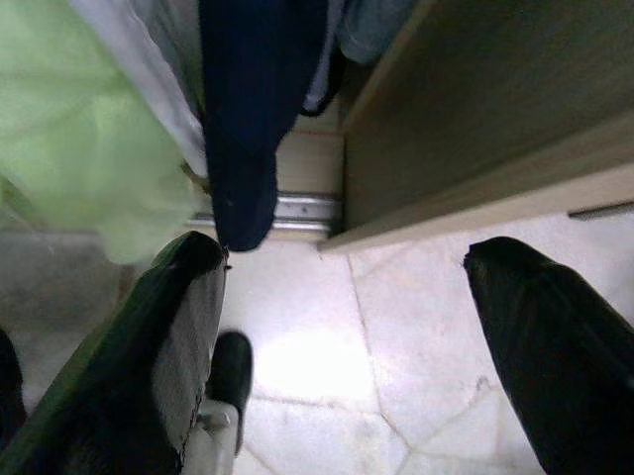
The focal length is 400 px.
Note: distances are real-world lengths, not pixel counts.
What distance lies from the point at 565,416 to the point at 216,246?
0.075 metres

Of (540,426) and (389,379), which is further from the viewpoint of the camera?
(389,379)

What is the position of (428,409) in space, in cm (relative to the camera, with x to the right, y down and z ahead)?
(18.5, 28.3, 65.6)

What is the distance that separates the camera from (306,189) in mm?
568

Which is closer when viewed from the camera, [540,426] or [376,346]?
[540,426]

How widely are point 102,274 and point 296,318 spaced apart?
0.302 m

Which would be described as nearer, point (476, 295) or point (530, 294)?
point (530, 294)

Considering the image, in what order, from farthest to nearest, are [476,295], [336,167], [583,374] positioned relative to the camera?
[336,167], [476,295], [583,374]

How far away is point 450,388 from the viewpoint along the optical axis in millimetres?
665

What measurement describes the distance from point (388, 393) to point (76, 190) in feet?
1.790

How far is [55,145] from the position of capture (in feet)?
0.801

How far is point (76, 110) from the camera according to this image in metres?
0.228

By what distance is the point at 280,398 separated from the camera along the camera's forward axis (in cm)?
63.3

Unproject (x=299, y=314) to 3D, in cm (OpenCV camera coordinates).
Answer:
(-2.4, 12.6, 64.6)

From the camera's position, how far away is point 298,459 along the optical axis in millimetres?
629

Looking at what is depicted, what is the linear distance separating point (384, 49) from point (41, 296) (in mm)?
586

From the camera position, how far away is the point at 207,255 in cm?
8.8

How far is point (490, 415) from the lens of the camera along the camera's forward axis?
2.207ft

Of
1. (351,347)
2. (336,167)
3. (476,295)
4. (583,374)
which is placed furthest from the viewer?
(351,347)

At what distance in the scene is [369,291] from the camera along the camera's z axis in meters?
0.662

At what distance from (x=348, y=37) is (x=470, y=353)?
1.773 feet

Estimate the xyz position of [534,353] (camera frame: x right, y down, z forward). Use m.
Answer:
(0.040, 0.022, 0.074)

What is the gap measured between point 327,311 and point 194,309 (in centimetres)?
58.6
